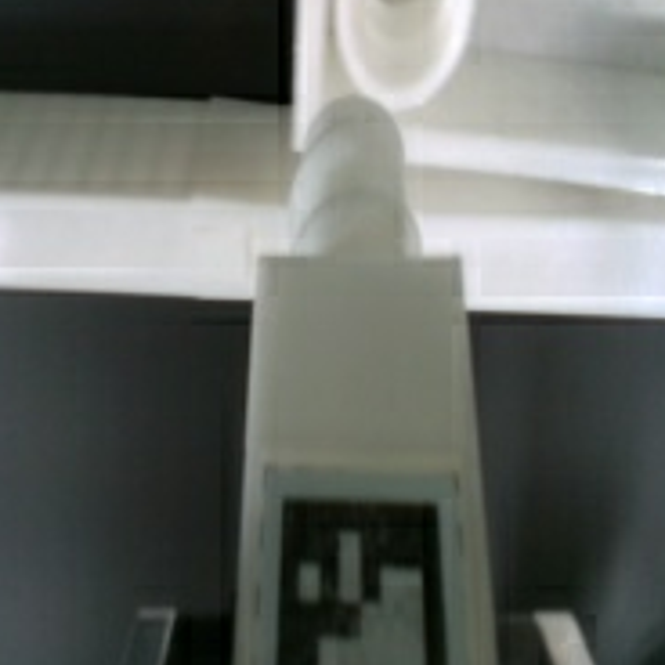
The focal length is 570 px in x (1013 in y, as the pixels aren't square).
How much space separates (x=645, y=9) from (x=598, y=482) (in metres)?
0.128

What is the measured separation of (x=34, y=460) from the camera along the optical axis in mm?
248

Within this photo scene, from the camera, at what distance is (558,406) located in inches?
9.27

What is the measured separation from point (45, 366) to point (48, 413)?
0.016 m

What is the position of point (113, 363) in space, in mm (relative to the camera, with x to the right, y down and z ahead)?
(-87, 7, 225)

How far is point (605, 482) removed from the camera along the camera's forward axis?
0.835ft

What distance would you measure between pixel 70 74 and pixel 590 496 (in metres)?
0.230

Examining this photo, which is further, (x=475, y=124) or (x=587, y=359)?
(x=587, y=359)

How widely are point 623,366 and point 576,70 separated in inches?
3.31

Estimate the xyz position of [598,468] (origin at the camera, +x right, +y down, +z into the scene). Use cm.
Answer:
(11.4, 3.3, 25.1)

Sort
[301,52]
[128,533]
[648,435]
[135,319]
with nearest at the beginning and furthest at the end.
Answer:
[301,52] < [135,319] < [648,435] < [128,533]

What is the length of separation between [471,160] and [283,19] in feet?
0.197

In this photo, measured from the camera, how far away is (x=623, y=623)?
30.0 centimetres

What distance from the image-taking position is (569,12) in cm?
16.8

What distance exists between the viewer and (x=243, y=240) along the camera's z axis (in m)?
0.166

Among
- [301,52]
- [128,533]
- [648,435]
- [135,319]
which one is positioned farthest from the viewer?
[128,533]

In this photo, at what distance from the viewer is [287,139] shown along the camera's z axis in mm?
174

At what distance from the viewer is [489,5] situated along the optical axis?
16.7 cm

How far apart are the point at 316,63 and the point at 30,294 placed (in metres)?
0.127

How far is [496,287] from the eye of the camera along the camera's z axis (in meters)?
0.173

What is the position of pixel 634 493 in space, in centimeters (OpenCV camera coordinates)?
(13.3, 4.0, 25.8)

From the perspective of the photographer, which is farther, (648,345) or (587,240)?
(648,345)

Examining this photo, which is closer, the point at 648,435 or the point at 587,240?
the point at 587,240
